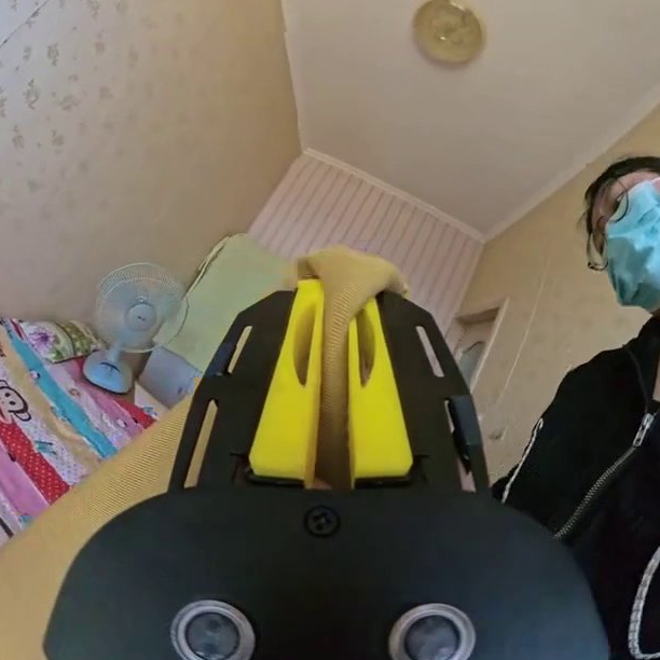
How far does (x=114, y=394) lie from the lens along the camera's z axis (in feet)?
3.655

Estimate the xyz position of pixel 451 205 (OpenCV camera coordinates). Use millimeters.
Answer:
(1163, -1158, 2583)

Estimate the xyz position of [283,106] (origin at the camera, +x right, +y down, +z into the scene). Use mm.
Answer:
(-371, -1675, 1881)

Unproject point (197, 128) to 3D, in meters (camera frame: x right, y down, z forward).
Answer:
(-0.740, -1.071, 1.330)

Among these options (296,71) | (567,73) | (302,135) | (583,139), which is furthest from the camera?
(302,135)

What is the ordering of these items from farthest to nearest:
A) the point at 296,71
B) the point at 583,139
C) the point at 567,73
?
1. the point at 296,71
2. the point at 583,139
3. the point at 567,73

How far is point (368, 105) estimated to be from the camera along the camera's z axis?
70.50 inches

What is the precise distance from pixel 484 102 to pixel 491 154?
46.4 cm

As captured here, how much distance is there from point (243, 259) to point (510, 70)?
2.208 metres

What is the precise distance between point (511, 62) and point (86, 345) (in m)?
2.582

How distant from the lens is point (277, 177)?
255.3cm

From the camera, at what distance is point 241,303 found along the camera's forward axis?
7.114ft

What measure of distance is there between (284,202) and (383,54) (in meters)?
1.597

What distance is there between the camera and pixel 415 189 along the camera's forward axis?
2.596 m

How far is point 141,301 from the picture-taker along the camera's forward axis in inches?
44.32

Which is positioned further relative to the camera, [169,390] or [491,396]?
[169,390]

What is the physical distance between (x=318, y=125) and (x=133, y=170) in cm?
173.3

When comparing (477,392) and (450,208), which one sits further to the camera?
(450,208)

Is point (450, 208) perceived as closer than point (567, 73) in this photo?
No

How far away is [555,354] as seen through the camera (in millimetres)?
1177

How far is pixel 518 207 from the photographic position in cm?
214.7

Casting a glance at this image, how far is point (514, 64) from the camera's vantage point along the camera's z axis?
3.284ft

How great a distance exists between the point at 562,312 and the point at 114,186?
87.95 inches
